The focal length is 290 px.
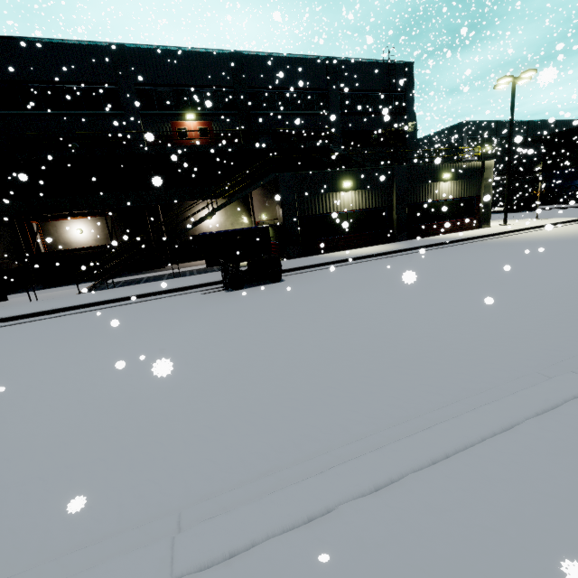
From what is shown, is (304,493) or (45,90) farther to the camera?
(45,90)

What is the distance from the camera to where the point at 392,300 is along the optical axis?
27.9ft

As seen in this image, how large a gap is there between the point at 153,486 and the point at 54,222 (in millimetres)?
23510

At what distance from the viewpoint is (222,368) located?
5605 mm

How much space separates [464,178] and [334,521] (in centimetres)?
2473

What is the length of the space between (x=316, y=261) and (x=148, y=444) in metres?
12.7

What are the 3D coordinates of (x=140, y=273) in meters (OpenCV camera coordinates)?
(-10.45, -1.11, 20.33)

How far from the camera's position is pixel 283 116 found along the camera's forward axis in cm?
2383

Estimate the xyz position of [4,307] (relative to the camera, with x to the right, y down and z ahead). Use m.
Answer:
(-12.70, 0.83, 12.88)

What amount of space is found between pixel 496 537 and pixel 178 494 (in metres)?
2.84

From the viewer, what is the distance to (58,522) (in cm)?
287

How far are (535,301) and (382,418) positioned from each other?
6116mm

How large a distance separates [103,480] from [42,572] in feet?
3.16

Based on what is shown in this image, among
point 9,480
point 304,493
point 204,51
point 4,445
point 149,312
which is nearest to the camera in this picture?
point 304,493

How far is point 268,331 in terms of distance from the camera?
7.19 meters

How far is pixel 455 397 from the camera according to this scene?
401cm

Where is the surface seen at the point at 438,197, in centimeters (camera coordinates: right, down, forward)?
(1072, -658, 2073)

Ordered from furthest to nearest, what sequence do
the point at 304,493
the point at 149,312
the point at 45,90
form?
the point at 45,90 → the point at 149,312 → the point at 304,493

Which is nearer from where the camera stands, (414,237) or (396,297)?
(396,297)

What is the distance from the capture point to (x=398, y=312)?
747 cm

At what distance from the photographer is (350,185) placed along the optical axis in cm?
1831

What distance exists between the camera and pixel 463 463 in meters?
2.71

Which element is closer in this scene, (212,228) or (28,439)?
(28,439)
